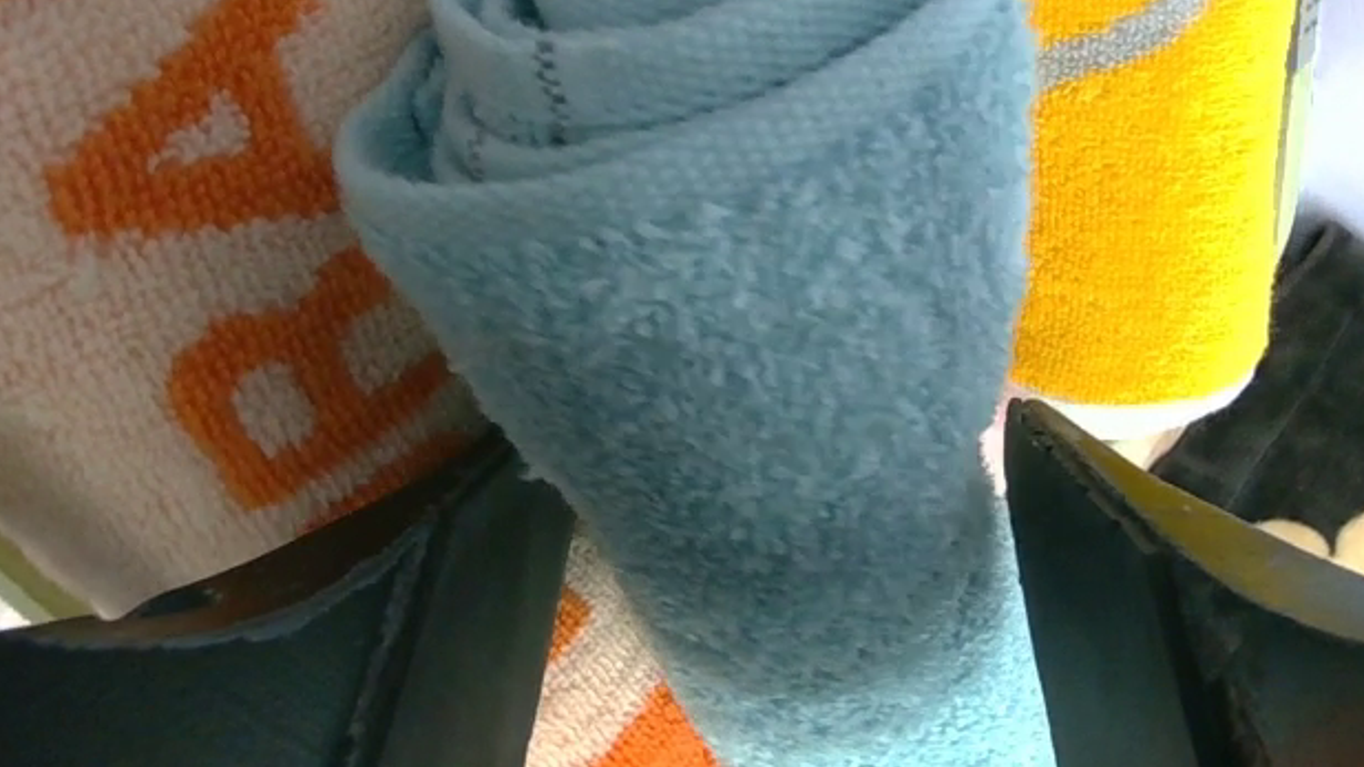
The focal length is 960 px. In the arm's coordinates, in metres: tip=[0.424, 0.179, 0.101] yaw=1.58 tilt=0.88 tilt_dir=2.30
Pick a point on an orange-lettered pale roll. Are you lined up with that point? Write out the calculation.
Orange-lettered pale roll: at (124, 277)
Where the gripper would land, going straight down: (789, 422)
Error right in the picture ~ -0.081 m
Error up in the picture ~ 0.041 m
Picture right, in the arm's axes = (cos(yaw), sin(yaw)) = (cos(1.58), sin(1.58)) = (-0.009, 1.000)
Picture up, in the arm's axes = (-sin(yaw), cos(yaw)) = (-1.000, -0.009)
Move = error right * picture right + error up * picture up = -0.081 * (-0.009, 1.000) + 0.041 * (-1.000, -0.009) = (-0.040, -0.081) m
Target = tip + move = (0.424, 0.179) + (-0.040, -0.081) = (0.384, 0.098) m
Length of the move = sqrt((-0.040)**2 + (-0.081)**2) = 0.090 m
Lined up (within 0.02 m)? 0.090 >= 0.02, so no
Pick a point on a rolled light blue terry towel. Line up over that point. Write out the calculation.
Rolled light blue terry towel: at (721, 211)
Where the gripper would land, going straight down: (789, 422)
Error right in the picture ~ -0.043 m
Error up in the picture ~ 0.047 m
Picture right, in the arm's axes = (cos(yaw), sin(yaw)) = (cos(1.58), sin(1.58)) = (-0.009, 1.000)
Picture up, in the arm's axes = (-sin(yaw), cos(yaw)) = (-1.000, -0.009)
Move = error right * picture right + error up * picture up = -0.043 * (-0.009, 1.000) + 0.047 * (-1.000, -0.009) = (-0.047, -0.043) m
Target = tip + move = (0.424, 0.179) + (-0.047, -0.043) = (0.377, 0.136) m
Length of the move = sqrt((-0.047)**2 + (-0.043)**2) = 0.064 m
Lined up before moving (within 0.02 m)? 0.064 >= 0.02, so no
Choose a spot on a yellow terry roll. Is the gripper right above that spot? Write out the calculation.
Yellow terry roll: at (1144, 100)
Where the gripper would land, going straight down: (789, 422)
Error right in the picture ~ 0.059 m
Error up in the picture ~ 0.046 m
Picture right, in the arm's axes = (cos(yaw), sin(yaw)) = (cos(1.58), sin(1.58)) = (-0.009, 1.000)
Picture up, in the arm's axes = (-sin(yaw), cos(yaw)) = (-1.000, -0.009)
Move = error right * picture right + error up * picture up = 0.059 * (-0.009, 1.000) + 0.046 * (-1.000, -0.009) = (-0.047, 0.059) m
Target = tip + move = (0.424, 0.179) + (-0.047, 0.059) = (0.377, 0.238) m
Length of the move = sqrt((-0.047)**2 + 0.059**2) = 0.075 m
Lined up (within 0.02 m)? 0.075 >= 0.02, so no
